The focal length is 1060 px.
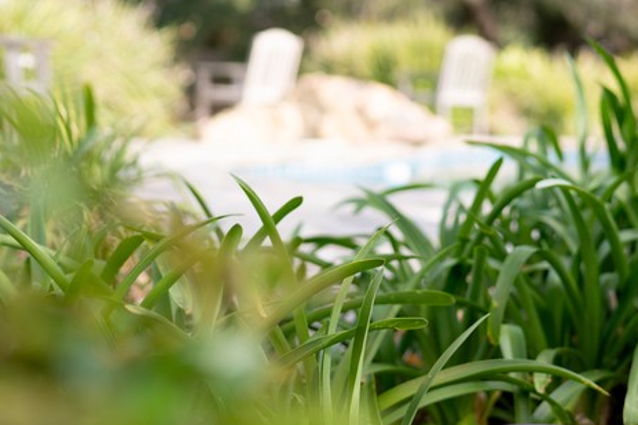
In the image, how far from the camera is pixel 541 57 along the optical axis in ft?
45.0

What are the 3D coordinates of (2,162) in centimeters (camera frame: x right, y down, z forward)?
(-58, -9, 202)

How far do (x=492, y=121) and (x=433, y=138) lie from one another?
2.39 metres

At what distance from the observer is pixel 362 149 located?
31.9ft

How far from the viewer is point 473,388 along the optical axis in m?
1.56

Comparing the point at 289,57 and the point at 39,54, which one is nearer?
the point at 39,54

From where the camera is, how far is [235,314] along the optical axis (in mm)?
1235

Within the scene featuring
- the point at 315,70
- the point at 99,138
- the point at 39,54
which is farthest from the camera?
the point at 315,70

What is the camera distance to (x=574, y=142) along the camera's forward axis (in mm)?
9159

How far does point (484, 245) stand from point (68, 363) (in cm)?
144

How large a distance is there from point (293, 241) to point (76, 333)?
4.58 ft

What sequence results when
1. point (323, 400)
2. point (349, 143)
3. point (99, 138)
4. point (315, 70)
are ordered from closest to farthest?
point (323, 400) < point (99, 138) < point (349, 143) < point (315, 70)

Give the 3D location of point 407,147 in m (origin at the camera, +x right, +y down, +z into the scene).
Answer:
(0.85, -0.61, 10.06)

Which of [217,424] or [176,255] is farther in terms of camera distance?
[176,255]

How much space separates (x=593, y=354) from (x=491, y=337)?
1.28ft

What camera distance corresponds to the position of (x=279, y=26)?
19.2 meters

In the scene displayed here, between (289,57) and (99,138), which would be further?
(289,57)

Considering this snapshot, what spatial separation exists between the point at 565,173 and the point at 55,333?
1.79 metres

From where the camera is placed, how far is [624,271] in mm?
1845

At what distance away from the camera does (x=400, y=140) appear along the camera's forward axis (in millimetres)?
10481

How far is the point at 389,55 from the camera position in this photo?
13.3 meters

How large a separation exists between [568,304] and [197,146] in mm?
7861

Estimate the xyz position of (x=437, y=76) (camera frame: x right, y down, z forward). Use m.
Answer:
(1.47, -1.68, 13.03)
